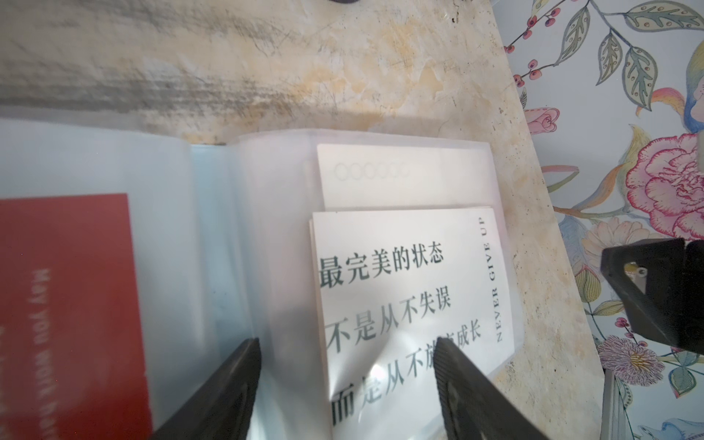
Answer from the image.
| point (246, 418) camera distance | 8.4 centimeters. |
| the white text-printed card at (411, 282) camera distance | 12.0 centimeters. |
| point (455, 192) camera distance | 15.8 centimeters. |
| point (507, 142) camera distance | 34.0 centimeters. |
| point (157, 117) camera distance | 9.4 centimeters. |
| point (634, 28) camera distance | 36.2 centimeters. |
